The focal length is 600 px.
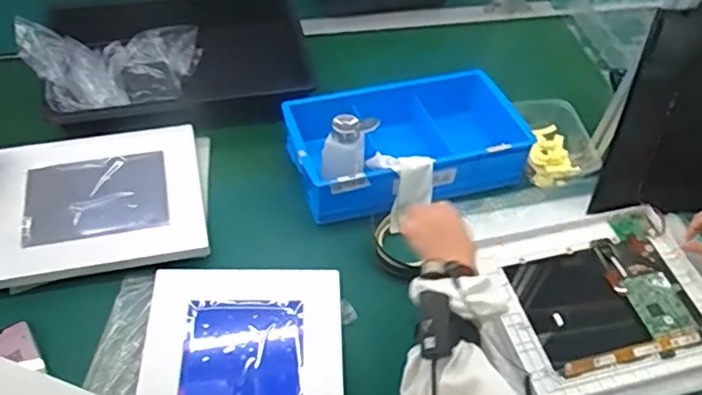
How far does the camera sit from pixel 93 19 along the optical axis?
109.0 centimetres

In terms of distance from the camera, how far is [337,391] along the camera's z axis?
0.71 meters

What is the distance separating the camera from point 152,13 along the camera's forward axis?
3.670ft

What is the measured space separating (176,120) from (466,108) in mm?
489

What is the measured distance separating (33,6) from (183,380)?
3.936ft

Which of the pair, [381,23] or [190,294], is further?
[381,23]

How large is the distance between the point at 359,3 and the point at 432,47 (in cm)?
17.1

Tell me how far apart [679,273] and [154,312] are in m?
0.73

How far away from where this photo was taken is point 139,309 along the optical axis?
783mm

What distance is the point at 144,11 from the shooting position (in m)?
1.12

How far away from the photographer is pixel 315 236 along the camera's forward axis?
87.0 cm

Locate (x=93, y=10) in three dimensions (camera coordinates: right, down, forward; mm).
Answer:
(-457, -326, 1082)

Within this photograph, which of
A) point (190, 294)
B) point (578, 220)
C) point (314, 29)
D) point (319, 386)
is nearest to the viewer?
point (319, 386)

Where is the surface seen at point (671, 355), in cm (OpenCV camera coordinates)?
(40.8, 20.4, 75.6)

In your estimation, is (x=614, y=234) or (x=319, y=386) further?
(x=614, y=234)

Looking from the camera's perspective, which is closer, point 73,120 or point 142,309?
point 142,309

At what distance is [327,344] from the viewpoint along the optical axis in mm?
748

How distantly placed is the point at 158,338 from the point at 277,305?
0.525ft

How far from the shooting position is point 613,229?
90.4 centimetres

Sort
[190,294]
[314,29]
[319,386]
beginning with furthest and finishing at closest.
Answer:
[314,29] → [190,294] → [319,386]

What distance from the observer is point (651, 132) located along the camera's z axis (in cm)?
85.4

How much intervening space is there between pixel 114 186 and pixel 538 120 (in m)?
0.74

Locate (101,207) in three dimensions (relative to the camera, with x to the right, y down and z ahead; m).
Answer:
(-0.367, 0.017, 0.864)
